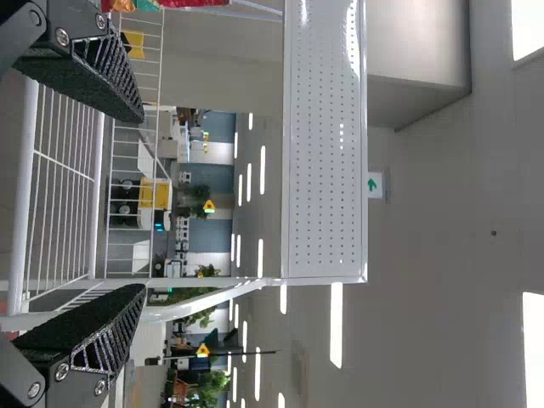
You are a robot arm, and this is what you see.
(1) What's the length of the vector from the spot at pixel [471, 133] to the spot at pixel [500, 337] (metres)?
Solution: approx 1.16 m
(2) what depth is the spot at pixel [388, 49] at
[metres]
Solution: Roughly 1.92 m.
(3) what depth is the spot at pixel [471, 133] at
[metres]
Solution: Roughly 2.01 m from the viewpoint.
